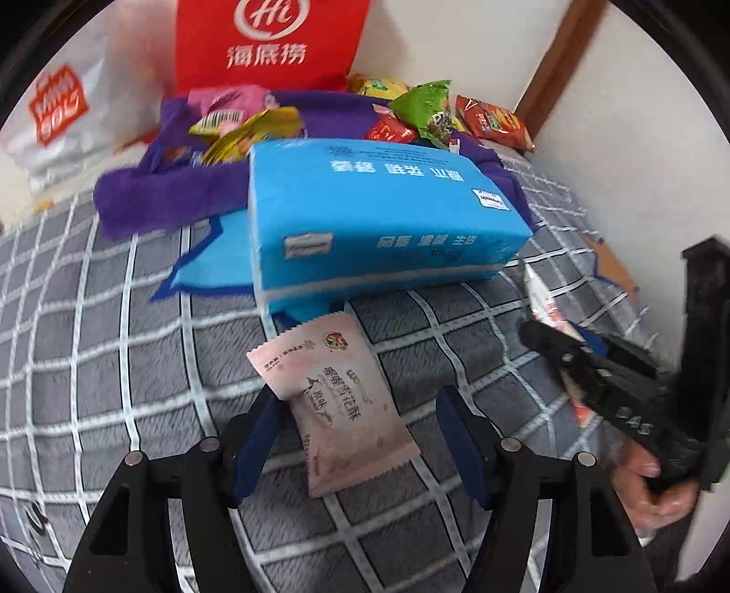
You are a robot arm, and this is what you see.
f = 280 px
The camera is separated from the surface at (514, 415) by 13.1 centimeters.
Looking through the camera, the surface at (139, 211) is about 13.1 centimeters away.
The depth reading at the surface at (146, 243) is 14.1 centimeters.
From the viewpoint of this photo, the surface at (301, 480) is 10.0 centimeters away.
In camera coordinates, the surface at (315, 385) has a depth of 10.9 centimeters.
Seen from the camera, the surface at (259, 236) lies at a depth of 9.5 centimeters.
